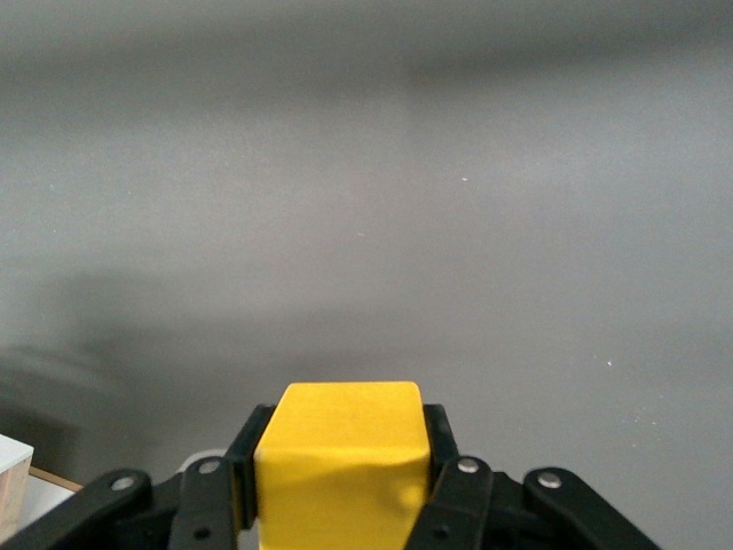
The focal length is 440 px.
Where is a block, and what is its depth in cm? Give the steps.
Location: (341, 455)
Edge pixels: (255, 465), (428, 465)
Size in the image = 428 - 255 = 173 px
True size ≈ 4.8 cm
Depth = focal length × true size / size in the image = 440 × 4.8 / 173 = 12.2 cm
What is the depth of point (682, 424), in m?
0.484
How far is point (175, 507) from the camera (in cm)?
10.2
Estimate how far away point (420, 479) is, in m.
0.120
